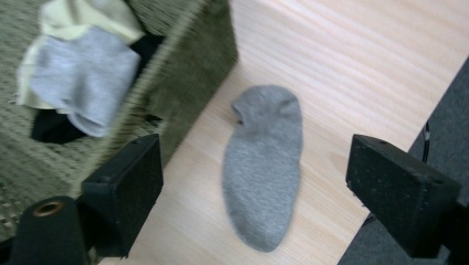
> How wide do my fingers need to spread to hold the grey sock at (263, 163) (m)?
0.077 m
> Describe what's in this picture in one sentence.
A pair of black gripper fingers is positioned over a grey sock on a light wood surface, beside a greenish woven-looking bin with more fabric items in it.
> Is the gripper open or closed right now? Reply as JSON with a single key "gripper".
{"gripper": "open"}
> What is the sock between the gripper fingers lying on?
the light wood tabletop
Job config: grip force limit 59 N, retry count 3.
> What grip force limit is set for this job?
The grip force limit is set to 59 N.
